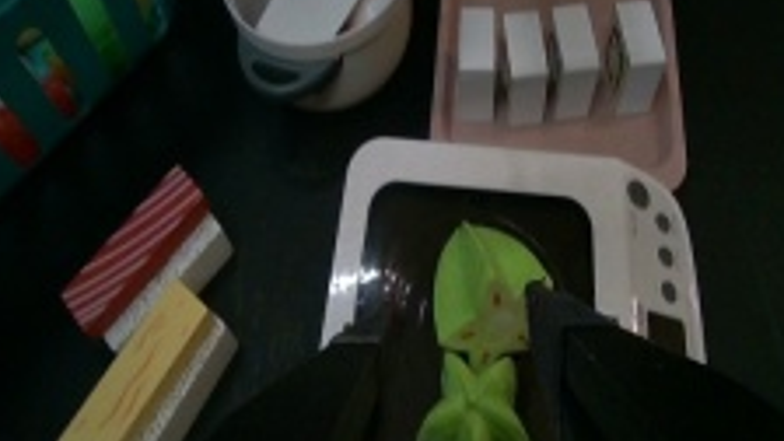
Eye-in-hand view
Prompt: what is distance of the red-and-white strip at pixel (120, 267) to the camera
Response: 0.286 m.

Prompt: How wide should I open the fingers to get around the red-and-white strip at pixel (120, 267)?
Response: 0.026 m.

